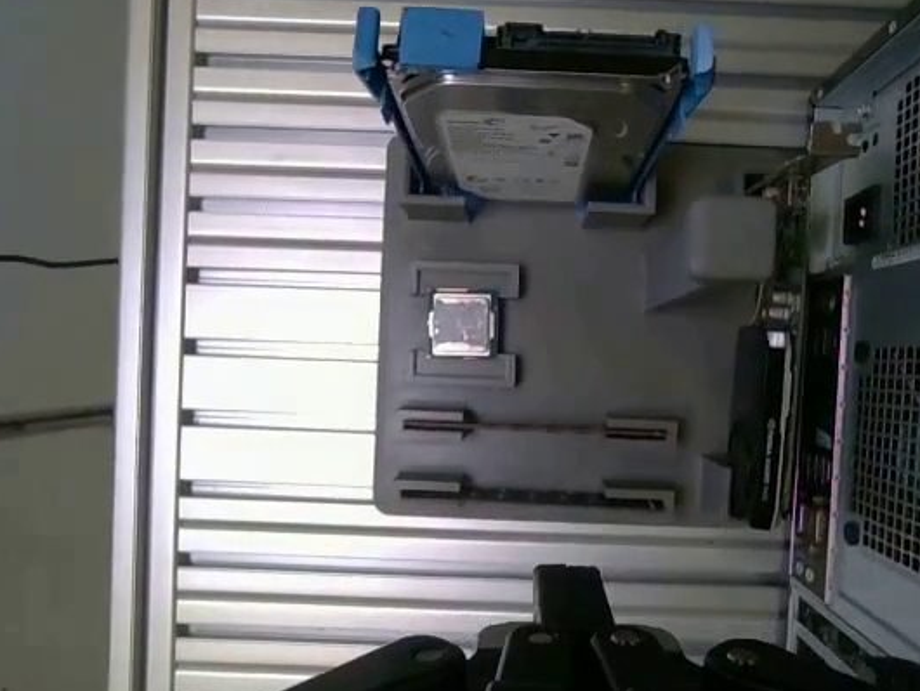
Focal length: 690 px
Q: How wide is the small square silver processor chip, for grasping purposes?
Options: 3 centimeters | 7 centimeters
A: 3 centimeters
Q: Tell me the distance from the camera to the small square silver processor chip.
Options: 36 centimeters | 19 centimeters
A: 36 centimeters
